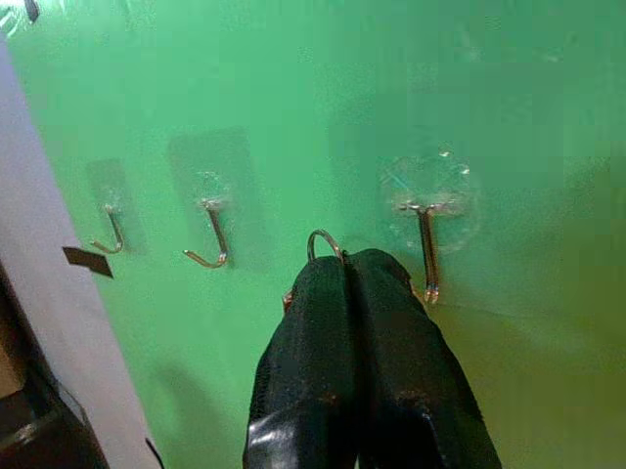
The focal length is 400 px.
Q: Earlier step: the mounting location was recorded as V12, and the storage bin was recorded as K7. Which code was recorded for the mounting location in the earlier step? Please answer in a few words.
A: V12
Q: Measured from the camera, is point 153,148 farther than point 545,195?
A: yes
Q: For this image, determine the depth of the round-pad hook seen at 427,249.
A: roughly 9.7 cm
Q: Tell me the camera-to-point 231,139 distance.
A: roughly 13.4 cm
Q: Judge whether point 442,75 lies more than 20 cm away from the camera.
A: no
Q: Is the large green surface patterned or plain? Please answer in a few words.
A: Plain, without a printed pattern
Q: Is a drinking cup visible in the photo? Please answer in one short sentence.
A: No, there is no drinking cup visible in the photo.
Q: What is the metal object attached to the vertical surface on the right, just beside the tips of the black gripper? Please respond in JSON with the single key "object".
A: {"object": "hook"}
